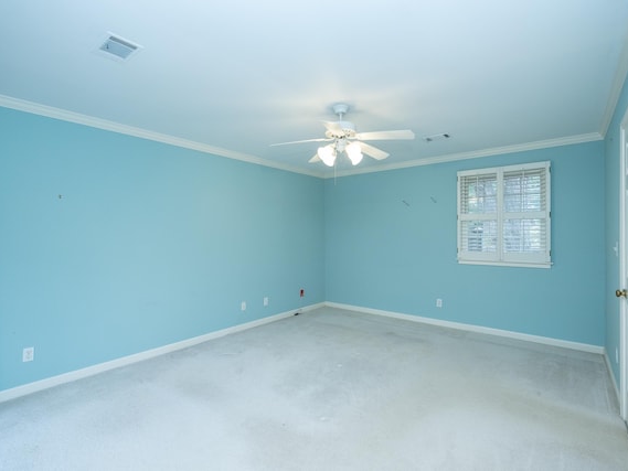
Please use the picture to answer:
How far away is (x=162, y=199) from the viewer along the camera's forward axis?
12.9 ft

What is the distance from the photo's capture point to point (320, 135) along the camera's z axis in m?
3.90

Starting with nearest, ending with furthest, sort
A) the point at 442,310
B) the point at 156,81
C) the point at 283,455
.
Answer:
1. the point at 283,455
2. the point at 156,81
3. the point at 442,310

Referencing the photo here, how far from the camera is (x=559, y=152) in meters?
4.06

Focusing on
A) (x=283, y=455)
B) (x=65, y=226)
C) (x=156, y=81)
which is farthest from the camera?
(x=65, y=226)

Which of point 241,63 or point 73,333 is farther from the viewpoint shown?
point 73,333

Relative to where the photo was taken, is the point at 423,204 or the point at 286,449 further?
the point at 423,204

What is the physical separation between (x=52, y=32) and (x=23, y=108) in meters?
1.40

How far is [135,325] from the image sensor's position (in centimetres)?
366

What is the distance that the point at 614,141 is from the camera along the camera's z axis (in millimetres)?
2946

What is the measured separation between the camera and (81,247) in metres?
3.26

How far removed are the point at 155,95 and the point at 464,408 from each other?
3.49m

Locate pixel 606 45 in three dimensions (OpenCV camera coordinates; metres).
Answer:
(1.77, -1.15, 2.05)

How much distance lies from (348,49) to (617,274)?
2812mm

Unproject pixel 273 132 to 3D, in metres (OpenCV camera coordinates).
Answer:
(-0.45, -1.13, 3.78)

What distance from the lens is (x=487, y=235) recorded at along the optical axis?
15.0 ft

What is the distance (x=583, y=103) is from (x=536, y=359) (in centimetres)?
256

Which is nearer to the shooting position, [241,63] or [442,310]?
[241,63]

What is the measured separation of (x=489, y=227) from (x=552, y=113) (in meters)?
1.74

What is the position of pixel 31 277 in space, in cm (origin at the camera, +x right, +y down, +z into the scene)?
(-245, 36, 297)

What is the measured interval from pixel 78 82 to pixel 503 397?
4148 mm

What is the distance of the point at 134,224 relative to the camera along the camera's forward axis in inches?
144

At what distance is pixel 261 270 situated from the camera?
16.7 ft
